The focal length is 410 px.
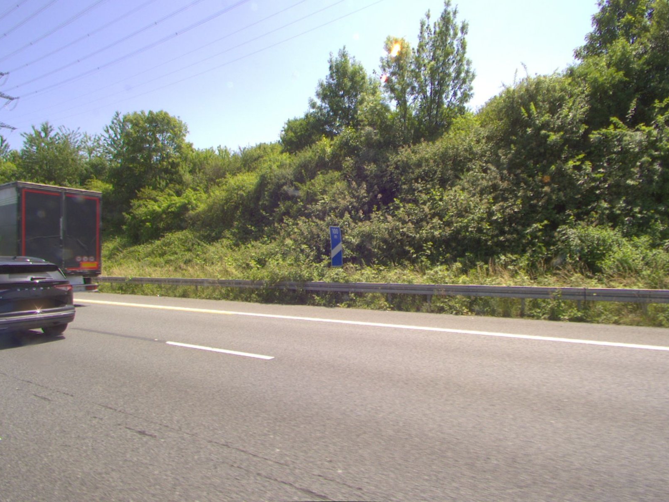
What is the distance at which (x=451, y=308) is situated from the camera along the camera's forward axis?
473 inches

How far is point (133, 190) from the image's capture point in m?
33.8

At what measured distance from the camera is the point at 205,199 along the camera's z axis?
28.6 m

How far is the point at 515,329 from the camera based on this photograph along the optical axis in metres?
9.00

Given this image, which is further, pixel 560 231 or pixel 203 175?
pixel 203 175

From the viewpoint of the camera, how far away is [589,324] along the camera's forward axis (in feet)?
32.0

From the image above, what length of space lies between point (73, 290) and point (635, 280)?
13.1 metres

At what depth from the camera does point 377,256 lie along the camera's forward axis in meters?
16.9

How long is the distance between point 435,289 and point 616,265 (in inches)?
197

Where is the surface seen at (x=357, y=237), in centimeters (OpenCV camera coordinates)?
(97, -56, 1742)

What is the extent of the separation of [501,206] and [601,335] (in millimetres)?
7310

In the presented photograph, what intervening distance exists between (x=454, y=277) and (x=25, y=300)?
10905 millimetres

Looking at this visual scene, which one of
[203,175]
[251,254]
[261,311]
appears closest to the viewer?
[261,311]

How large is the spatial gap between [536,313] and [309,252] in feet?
30.4

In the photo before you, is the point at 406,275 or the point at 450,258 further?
the point at 450,258

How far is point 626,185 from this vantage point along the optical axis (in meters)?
13.8

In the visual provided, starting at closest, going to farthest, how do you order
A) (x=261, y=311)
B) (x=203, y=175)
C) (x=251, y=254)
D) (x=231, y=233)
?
(x=261, y=311) → (x=251, y=254) → (x=231, y=233) → (x=203, y=175)

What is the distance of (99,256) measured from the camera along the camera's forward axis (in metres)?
14.3

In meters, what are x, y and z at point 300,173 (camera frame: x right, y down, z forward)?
(-1.93, -4.29, 23.75)

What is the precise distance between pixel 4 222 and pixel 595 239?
18.6 metres

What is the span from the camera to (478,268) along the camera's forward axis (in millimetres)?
14082

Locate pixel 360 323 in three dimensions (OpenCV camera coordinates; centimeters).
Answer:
(63, 170, 1000)

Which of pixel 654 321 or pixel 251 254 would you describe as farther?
pixel 251 254
